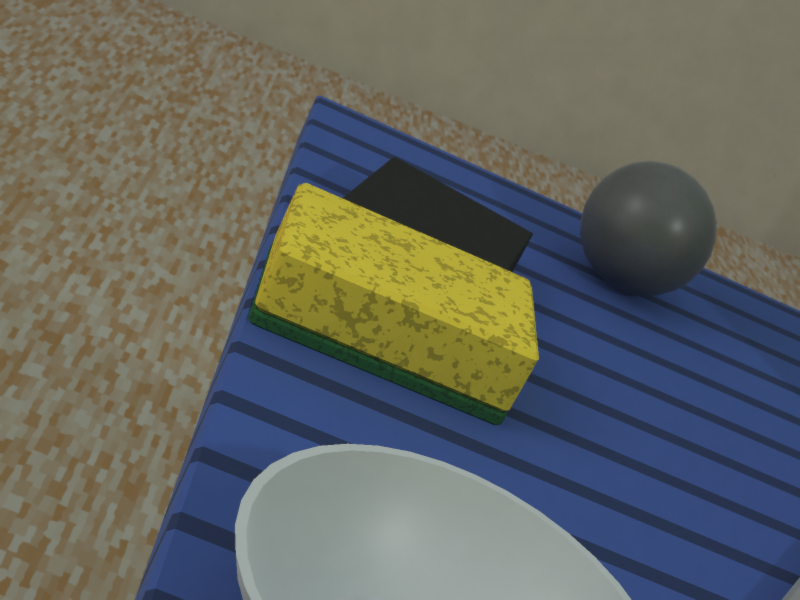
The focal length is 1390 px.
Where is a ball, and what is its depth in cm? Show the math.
Position in the image: (648, 228)
Endpoints: (600, 276), (696, 180)
Span in the image = √((696 - 600)² + (276 - 180)²) = 136 px
True span ≈ 6.5 cm
Distance = focal length · true span / span in the image = 1390 · 6.5 / 136 = 66.4 cm
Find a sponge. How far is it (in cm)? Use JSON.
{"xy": [398, 305], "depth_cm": 50.2}
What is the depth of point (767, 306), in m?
0.777
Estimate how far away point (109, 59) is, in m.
2.534
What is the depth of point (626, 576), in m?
0.473
